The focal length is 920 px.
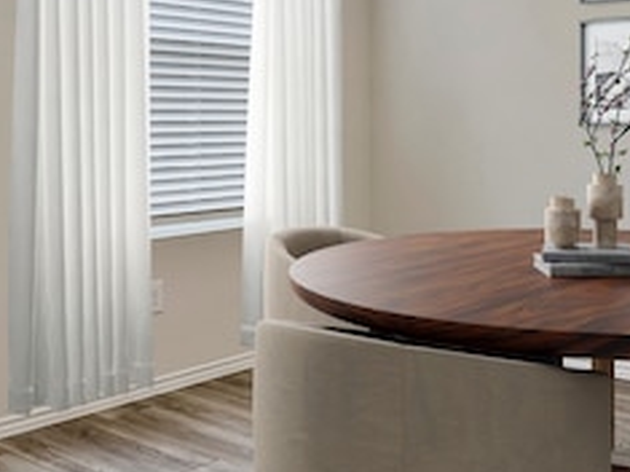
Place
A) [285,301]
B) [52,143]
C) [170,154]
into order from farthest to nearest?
[170,154], [52,143], [285,301]

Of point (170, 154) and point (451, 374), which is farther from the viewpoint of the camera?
point (170, 154)

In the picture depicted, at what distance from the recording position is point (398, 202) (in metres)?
4.53

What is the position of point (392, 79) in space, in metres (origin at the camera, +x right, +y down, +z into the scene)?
(0.39, -0.78, 4.47)

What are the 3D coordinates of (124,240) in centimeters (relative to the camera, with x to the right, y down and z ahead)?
(-69, 0, 345)

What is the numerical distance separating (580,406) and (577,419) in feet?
0.08

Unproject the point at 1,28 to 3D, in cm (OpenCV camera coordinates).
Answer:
(-105, -71, 314)

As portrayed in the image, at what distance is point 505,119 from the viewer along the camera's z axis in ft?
13.3

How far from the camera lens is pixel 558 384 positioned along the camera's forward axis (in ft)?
5.36

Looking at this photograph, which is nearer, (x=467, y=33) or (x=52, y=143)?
(x=52, y=143)

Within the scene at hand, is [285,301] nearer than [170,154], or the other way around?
[285,301]

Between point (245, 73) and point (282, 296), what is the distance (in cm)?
160

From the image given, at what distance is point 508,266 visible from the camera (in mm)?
2190

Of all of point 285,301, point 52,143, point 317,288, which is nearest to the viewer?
point 317,288

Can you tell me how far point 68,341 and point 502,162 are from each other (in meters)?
1.97

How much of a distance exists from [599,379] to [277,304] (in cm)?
119

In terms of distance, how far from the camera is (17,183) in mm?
3207

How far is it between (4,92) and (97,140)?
35cm

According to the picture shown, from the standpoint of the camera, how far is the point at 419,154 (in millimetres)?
4396

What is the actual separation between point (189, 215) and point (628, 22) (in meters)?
1.97

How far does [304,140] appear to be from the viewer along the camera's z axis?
161 inches

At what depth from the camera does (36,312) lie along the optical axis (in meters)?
3.28

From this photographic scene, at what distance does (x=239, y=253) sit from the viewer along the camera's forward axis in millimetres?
4047
